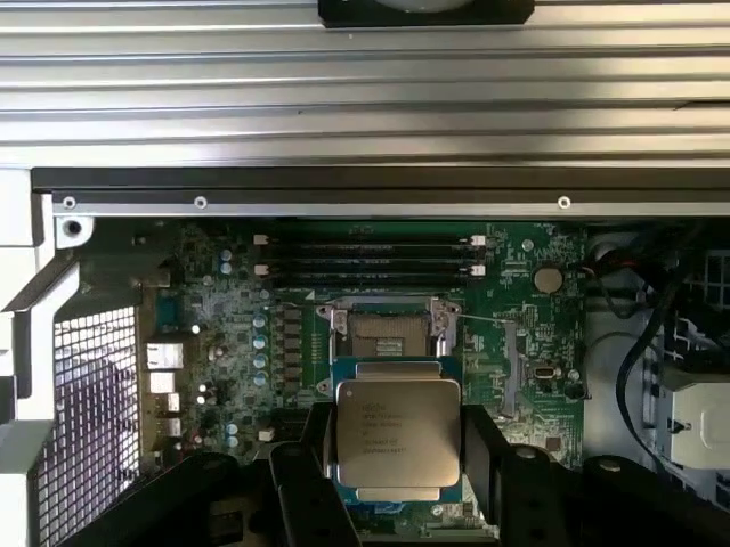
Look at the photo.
The spot at pixel column 582, row 272 — depth? A rough figure will do. Answer: 32 centimetres.
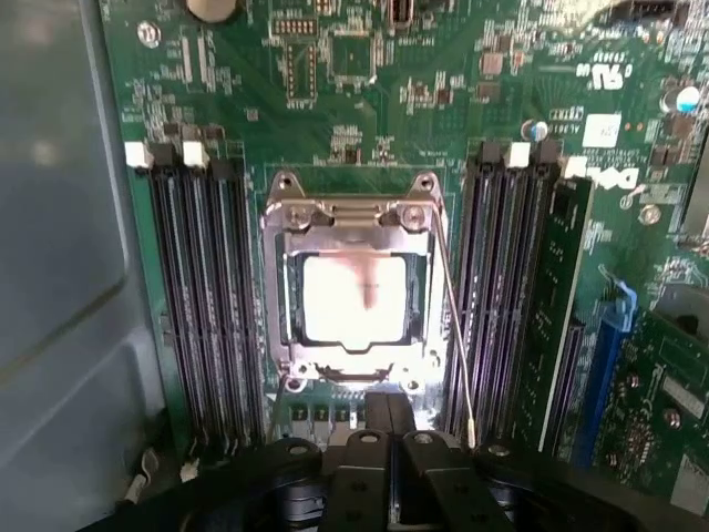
The cpu at column 352, row 297 — depth? A rough figure will do. Answer: 18 centimetres.
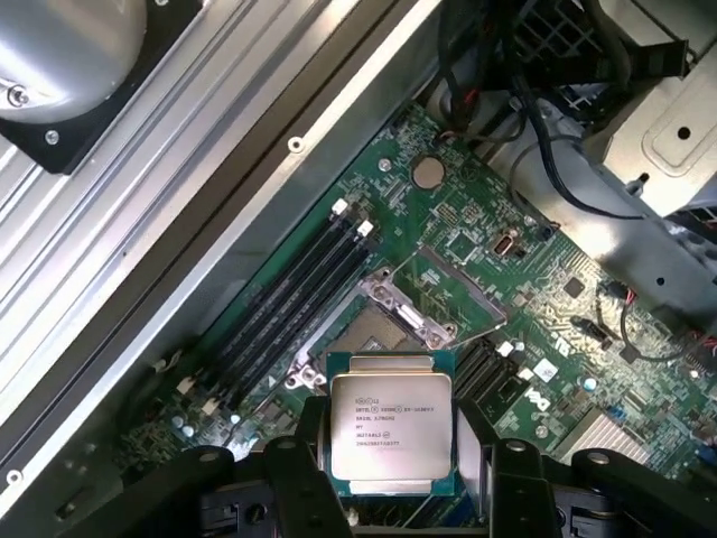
The socket at column 374, row 336 — depth? A rough figure will do. Answer: 28 centimetres.
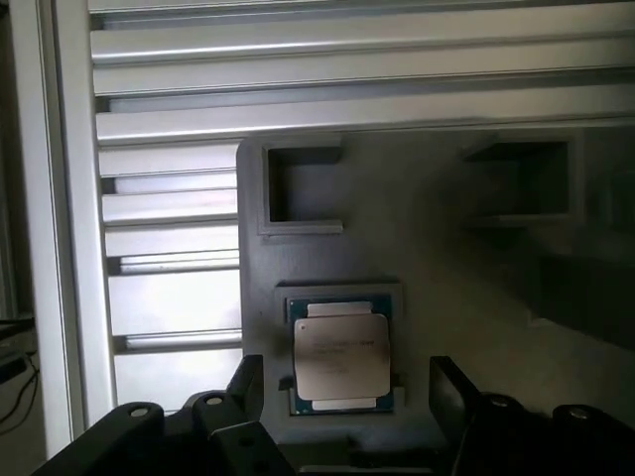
The cpu at column 341, row 353 — depth? A rough figure will do. Answer: 17 centimetres.
